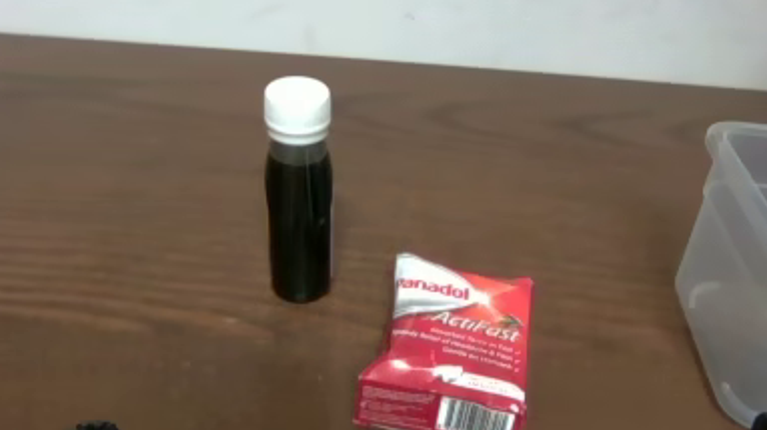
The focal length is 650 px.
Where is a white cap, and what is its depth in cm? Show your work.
Location: (297, 97)
Endpoints: (297, 77), (297, 145)
Apparent span = 145 - 77 = 68 px
Actual span ≈ 3.1 cm
Distance = focal length · actual span / apparent span = 650 · 3.1 / 68 = 29.6 cm
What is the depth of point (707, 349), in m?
0.321
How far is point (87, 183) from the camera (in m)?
0.398
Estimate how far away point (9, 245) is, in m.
0.347
